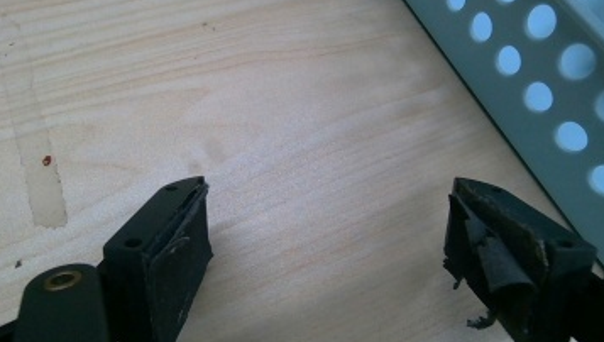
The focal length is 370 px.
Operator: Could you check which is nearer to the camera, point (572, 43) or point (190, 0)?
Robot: point (572, 43)
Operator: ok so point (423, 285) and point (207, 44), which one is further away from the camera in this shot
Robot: point (207, 44)
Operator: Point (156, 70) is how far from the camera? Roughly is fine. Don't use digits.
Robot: one hundred thirty-nine millimetres
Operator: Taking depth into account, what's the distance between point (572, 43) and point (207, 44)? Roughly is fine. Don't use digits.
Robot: one hundred twenty-one millimetres
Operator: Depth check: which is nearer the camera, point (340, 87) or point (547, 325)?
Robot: point (547, 325)
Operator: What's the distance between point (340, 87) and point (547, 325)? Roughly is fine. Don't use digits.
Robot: one hundred three millimetres
